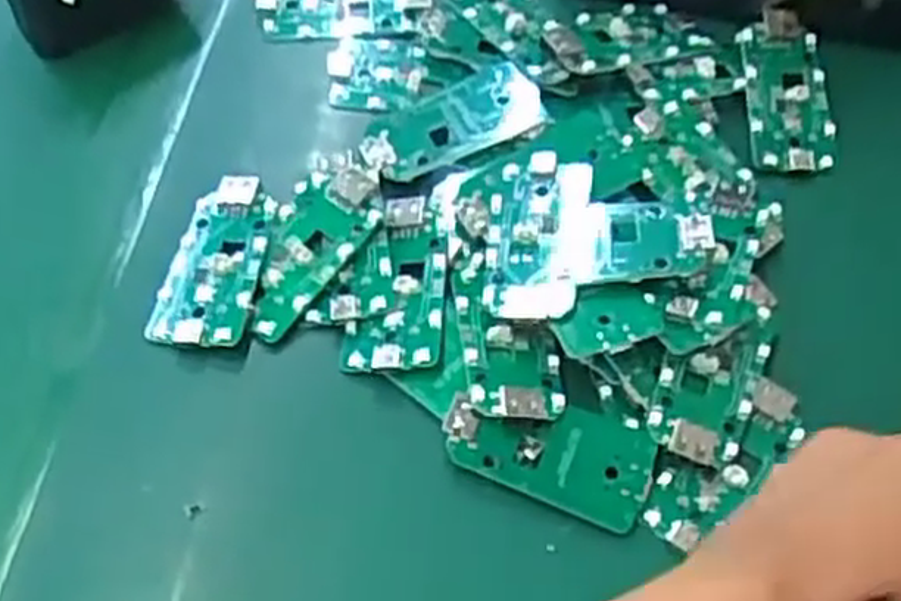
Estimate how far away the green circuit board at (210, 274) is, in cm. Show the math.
Opposite edges: (236, 176), (191, 351)
Real span ≈ 5.9 cm
Span in pixels = √((236 - 191)² + (351 - 176)²) = 181 px
Focal length ≈ 1070 px
Distance from the camera = focal length · real span / span in pixels = 1070 · 5.9 / 181 = 34.9 cm
